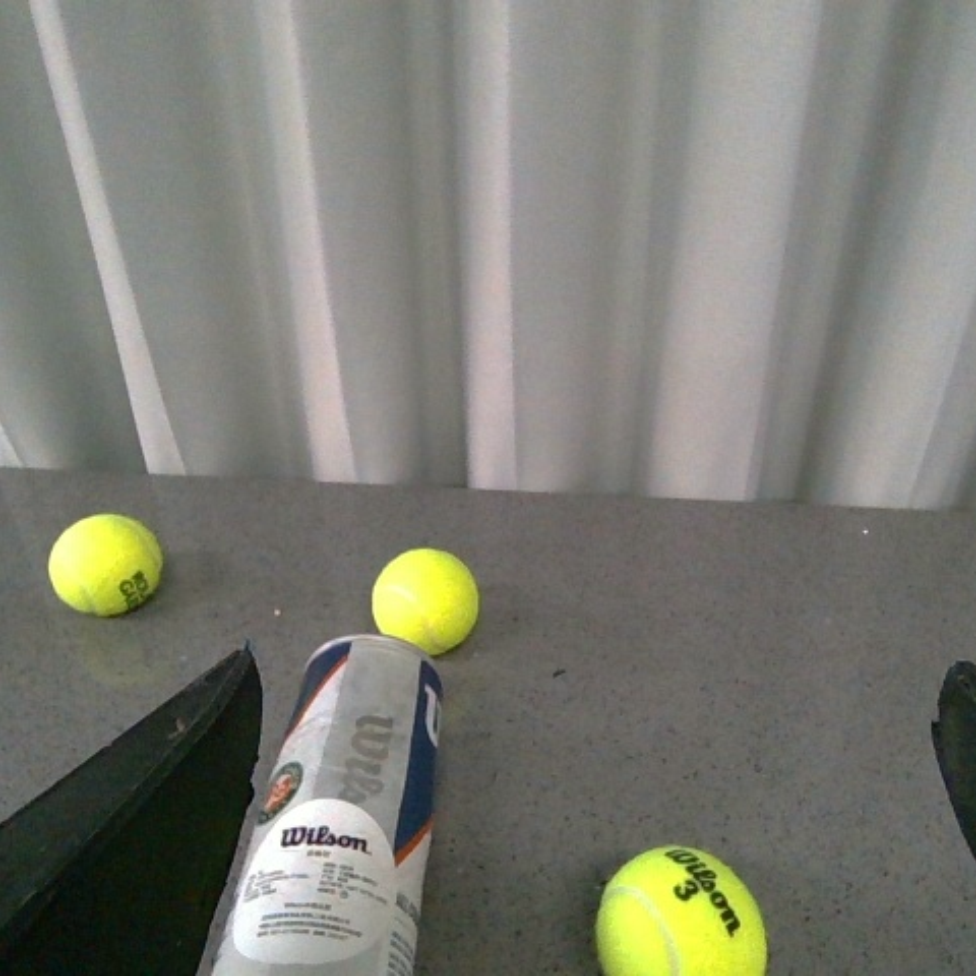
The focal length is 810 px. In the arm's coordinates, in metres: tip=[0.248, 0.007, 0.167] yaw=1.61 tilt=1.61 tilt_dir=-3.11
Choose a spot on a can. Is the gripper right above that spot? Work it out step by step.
Can: at (340, 824)
Spot straight below the gripper: below the picture
Offset right in the picture ≈ -0.084 m
Offset up in the picture ≈ 0.144 m
Picture right, in the arm's axes = (cos(yaw), sin(yaw)) = (cos(1.61), sin(1.61)) = (-0.039, 0.999)
Picture up, in the arm's axes = (-sin(yaw), cos(yaw)) = (-0.999, -0.039)
Move = offset right · picture right + offset up · picture up = -0.084 · (-0.039, 0.999) + 0.144 · (-0.999, -0.039) = (-0.141, -0.090) m
Target = tip + move = (0.248, 0.007) + (-0.141, -0.090) = (0.107, -0.083) m
Distance to move = √((-0.141)² + (-0.090)²) = 0.167 m
Lined up (within 0.02 m)? 0.167 ≥ 0.02, so no
